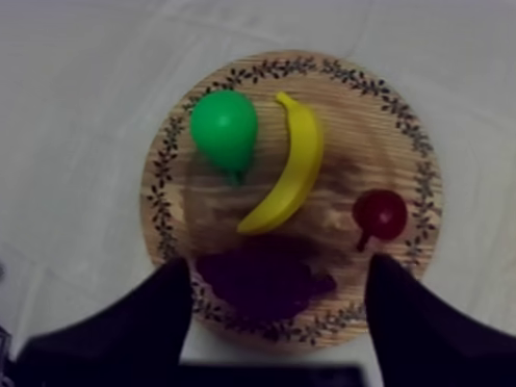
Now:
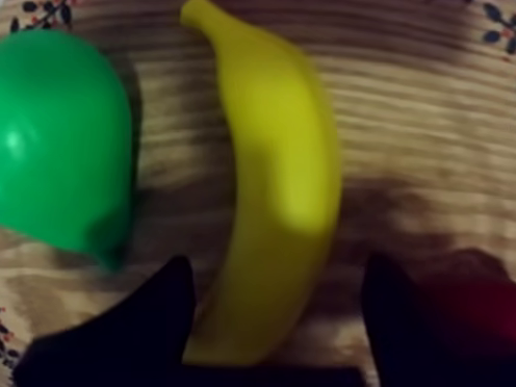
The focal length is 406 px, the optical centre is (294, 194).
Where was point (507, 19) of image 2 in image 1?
[391, 100]
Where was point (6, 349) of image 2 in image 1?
[166, 225]
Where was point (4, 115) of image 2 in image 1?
[226, 110]
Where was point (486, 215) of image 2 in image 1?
[386, 175]
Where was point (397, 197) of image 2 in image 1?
[347, 166]
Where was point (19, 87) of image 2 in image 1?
[232, 103]
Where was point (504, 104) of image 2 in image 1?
[390, 131]
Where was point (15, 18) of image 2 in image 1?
[208, 87]
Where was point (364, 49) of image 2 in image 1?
[336, 113]
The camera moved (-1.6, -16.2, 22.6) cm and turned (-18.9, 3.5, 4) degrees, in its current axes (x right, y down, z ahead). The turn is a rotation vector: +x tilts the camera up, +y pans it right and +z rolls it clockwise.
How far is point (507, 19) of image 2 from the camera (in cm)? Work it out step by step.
Same point in image 1: (391, 100)
Lens distortion: too large to triangulate
Depth by eye ≈ 12.9 cm
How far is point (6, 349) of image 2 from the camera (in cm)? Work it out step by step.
Same point in image 1: (166, 225)
Lens distortion: too large to triangulate
Depth by eye ≈ 14.9 cm
